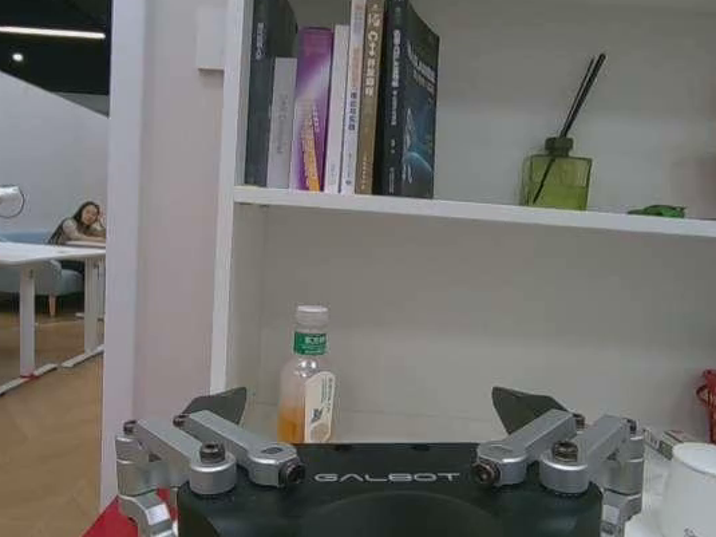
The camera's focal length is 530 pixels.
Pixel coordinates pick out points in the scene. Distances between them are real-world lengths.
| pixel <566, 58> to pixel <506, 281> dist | 35.4 cm |
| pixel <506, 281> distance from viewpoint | 84.8 cm |
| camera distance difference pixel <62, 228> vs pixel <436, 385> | 378.5 cm |
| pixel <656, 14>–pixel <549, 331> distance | 50.8 cm |
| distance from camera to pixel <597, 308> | 85.4 cm |
